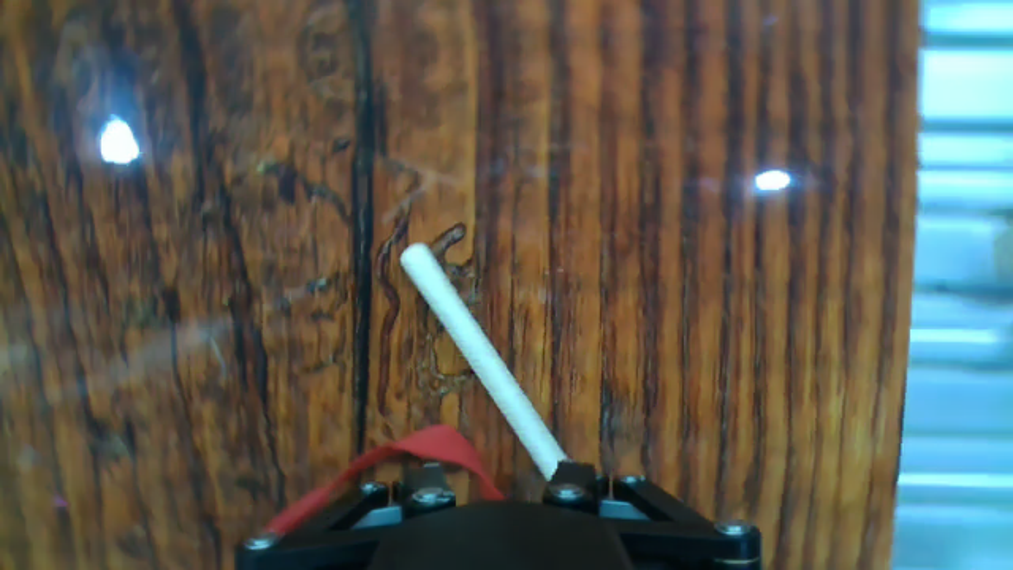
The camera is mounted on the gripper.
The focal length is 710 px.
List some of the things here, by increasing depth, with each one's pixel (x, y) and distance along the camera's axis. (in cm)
- white stick: [420, 263]; 35.0 cm
- red ribbon: [440, 444]; 36.9 cm

